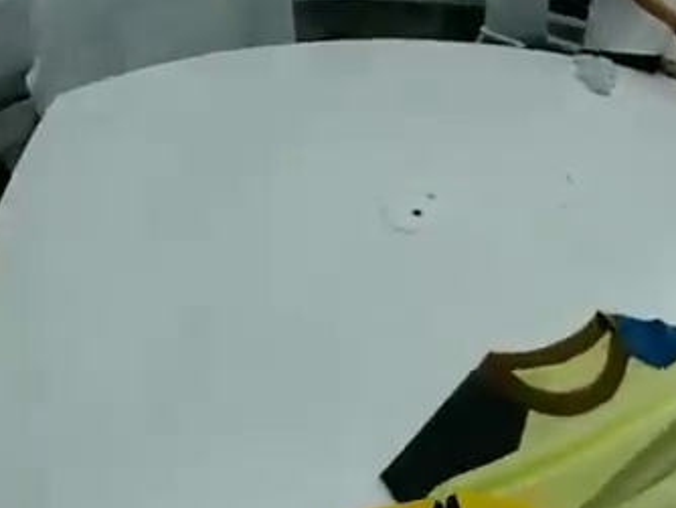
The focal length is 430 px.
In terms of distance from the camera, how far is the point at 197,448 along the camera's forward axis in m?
0.241

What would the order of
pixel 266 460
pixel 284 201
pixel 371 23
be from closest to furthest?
pixel 266 460 → pixel 284 201 → pixel 371 23

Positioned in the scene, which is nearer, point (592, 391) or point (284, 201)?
point (592, 391)

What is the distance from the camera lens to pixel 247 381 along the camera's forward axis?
10.91 inches

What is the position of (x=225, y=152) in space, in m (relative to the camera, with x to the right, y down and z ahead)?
(-0.136, -0.119, 0.487)

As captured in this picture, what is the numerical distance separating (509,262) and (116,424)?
34.8 centimetres

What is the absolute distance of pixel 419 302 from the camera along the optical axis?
329 millimetres

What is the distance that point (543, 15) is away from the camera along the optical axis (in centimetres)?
185.3

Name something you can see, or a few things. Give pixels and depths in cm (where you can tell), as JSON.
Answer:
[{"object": "white counter", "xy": [233, 243], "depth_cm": 37.4}, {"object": "garment", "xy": [602, 426]}]

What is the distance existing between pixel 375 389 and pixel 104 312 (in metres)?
0.230

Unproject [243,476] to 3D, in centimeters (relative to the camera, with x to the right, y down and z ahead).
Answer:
(-6.3, 12.8, 22.9)

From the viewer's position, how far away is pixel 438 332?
307mm

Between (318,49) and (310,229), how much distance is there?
56.5 cm

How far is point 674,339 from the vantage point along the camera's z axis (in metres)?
0.297

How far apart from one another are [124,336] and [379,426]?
0.204 meters

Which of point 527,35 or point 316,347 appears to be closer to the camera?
point 316,347

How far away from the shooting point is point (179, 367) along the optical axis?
284mm

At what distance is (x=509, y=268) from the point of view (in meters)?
0.360
